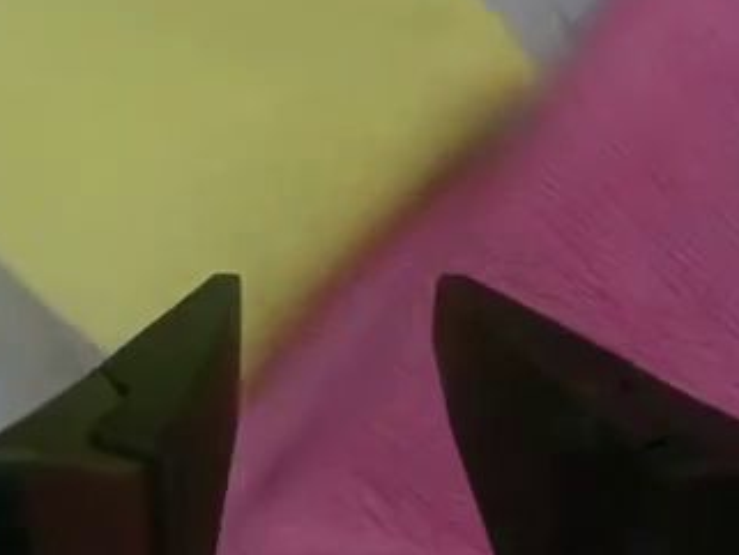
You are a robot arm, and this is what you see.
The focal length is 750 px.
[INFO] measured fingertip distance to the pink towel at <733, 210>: 7 cm
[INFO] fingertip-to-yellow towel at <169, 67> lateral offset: left: 3 cm
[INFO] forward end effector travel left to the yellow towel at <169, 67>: 7 cm
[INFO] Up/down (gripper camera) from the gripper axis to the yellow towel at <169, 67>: up
